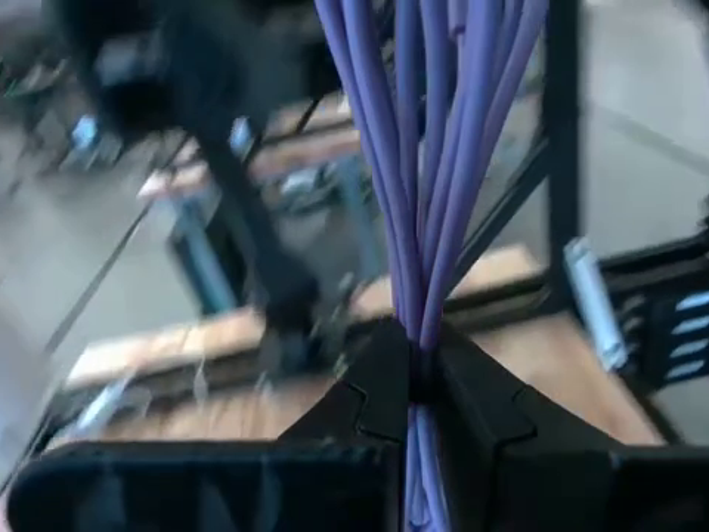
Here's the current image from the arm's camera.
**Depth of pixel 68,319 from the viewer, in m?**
2.805

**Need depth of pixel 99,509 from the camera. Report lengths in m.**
0.036

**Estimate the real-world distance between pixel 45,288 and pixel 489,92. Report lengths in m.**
3.751

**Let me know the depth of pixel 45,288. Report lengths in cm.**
321.3

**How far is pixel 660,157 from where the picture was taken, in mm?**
2608

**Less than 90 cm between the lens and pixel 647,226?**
no

